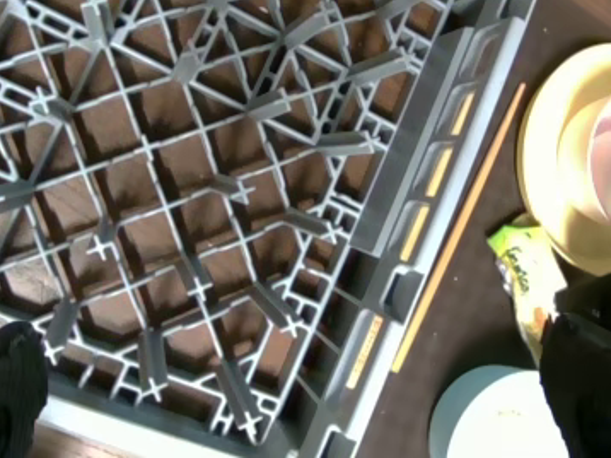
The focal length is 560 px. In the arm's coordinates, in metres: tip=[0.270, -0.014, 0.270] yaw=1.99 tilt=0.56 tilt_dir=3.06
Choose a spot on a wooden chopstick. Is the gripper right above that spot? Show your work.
Wooden chopstick: at (512, 108)
Spot straight below the gripper: (162, 215)
Offset right in the picture: about 0.265 m
Offset up in the picture: about 0.079 m
Picture right, in the arm's axes = (cos(yaw), sin(yaw)) = (cos(1.99), sin(1.99)) = (-0.407, 0.913)
Picture up, in the arm's axes = (-sin(yaw), cos(yaw)) = (-0.913, -0.407)
Move = offset right * picture right + offset up * picture up = 0.265 * (-0.407, 0.913) + 0.079 * (-0.913, -0.407) = (-0.180, 0.210) m
Goal = tip + move = (0.270, -0.014) + (-0.180, 0.210) = (0.090, 0.196) m
Distance to move = sqrt((-0.180)^2 + 0.210^2) = 0.277 m
Lined up (within 0.02 m)? 0.277 >= 0.02, so no
